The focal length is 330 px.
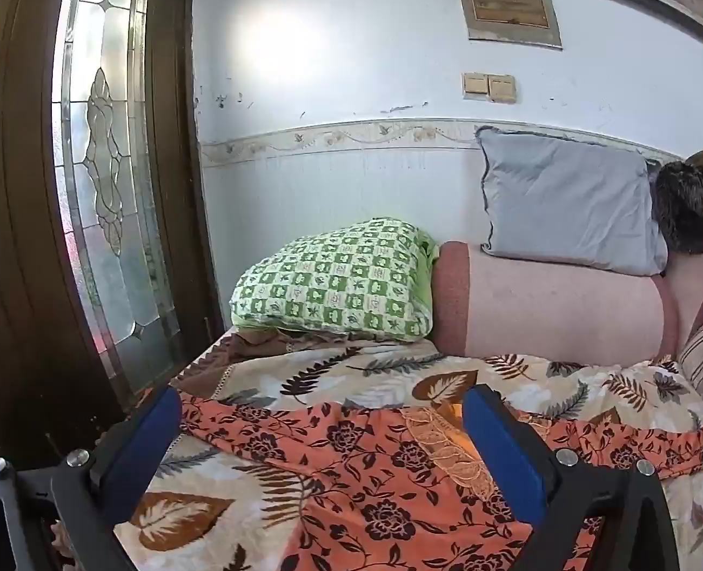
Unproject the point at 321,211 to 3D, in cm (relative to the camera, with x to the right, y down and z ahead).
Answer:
(-9.9, -25.4, 111.4)

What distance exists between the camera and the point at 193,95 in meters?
0.990

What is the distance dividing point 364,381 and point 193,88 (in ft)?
3.769

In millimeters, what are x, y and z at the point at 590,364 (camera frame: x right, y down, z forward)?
(622, 196, 675)

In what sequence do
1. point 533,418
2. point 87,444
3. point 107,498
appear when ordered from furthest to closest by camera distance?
point 87,444 → point 533,418 → point 107,498

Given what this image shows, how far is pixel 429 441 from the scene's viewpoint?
503 millimetres

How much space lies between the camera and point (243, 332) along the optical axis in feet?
2.365

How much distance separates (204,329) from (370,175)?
2.810 feet

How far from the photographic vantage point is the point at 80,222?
0.667 meters

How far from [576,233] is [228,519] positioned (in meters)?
0.995

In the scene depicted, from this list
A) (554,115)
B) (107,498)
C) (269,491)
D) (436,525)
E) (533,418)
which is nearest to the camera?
(107,498)

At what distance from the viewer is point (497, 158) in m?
0.807

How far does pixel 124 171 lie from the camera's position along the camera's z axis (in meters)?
0.788

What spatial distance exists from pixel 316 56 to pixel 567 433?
1.239 meters

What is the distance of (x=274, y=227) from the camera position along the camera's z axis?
119.0cm

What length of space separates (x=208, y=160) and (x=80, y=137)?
58.5 cm

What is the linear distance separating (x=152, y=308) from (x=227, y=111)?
782 mm

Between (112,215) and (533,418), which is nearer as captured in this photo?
(533,418)

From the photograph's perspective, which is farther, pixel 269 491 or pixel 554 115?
pixel 554 115

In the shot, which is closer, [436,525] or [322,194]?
[436,525]

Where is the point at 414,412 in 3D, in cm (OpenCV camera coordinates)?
(11.6, 22.6, 55.7)

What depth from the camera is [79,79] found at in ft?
1.794

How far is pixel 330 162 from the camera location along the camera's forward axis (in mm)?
1048
